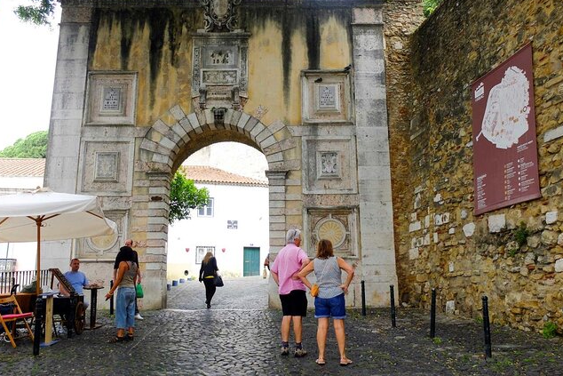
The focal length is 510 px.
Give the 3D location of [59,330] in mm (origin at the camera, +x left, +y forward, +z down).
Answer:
(3568, 8127, 2279)

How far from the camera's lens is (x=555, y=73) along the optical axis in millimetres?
6838

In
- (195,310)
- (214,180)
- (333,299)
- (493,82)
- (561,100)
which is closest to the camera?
(333,299)

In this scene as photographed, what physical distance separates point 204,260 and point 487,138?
22.3ft

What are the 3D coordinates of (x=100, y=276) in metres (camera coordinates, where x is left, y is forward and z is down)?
(4.02, 11.27, 1.98)

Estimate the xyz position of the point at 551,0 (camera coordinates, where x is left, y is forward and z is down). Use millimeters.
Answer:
(-3759, 6995, -2604)

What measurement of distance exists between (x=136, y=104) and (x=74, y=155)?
1863 millimetres

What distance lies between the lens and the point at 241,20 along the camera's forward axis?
12591 mm

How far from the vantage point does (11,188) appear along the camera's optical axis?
2529 centimetres

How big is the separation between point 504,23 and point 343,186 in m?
5.00

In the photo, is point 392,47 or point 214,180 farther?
point 214,180

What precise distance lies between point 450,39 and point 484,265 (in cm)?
452

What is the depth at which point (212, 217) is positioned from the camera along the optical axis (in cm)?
3113

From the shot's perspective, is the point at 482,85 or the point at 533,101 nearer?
the point at 533,101

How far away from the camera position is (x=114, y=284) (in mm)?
7013

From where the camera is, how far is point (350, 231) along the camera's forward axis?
11551 millimetres

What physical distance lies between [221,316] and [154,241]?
2.72 metres

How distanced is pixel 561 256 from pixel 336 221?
5.62 metres

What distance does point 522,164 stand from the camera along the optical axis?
7350 millimetres

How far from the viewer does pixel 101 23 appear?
12.5m

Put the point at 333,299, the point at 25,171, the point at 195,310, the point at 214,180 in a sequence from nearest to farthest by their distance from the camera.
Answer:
the point at 333,299
the point at 195,310
the point at 25,171
the point at 214,180

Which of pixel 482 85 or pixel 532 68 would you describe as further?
pixel 482 85

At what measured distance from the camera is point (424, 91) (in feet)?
36.7
